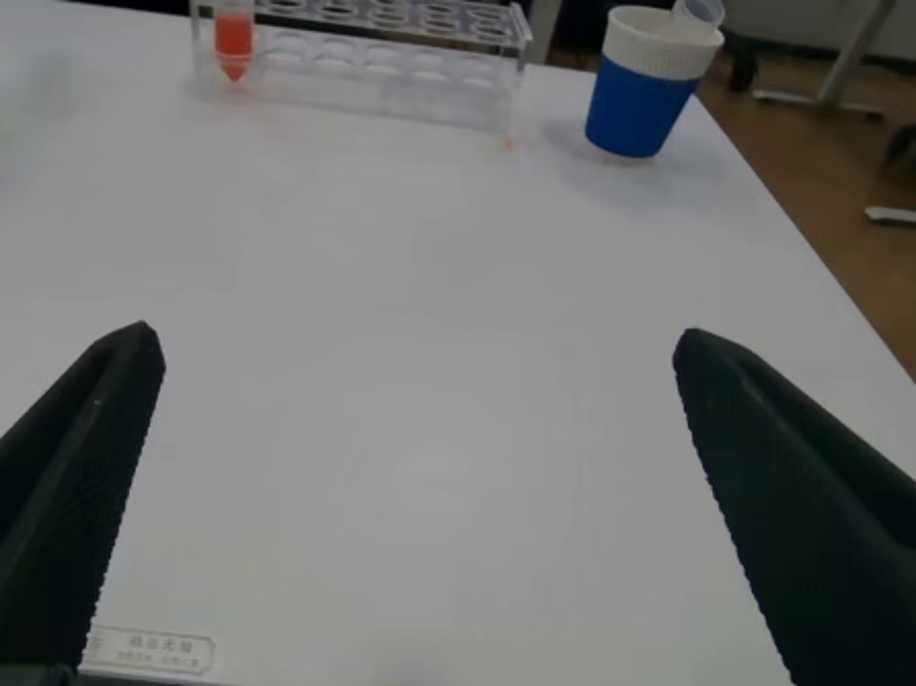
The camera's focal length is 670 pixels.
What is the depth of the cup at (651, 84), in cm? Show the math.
True size ~ 6.3 cm
Edges: (600, 74), (691, 93)
Apparent size = sqrt((691 - 600)**2 + (93 - 74)**2) = 93 px
Distance from the camera = focal length * true size / apparent size = 670 * 6.3 / 93 = 45.4 cm
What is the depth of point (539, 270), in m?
0.391
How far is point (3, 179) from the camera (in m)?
0.395
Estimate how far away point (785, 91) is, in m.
2.859
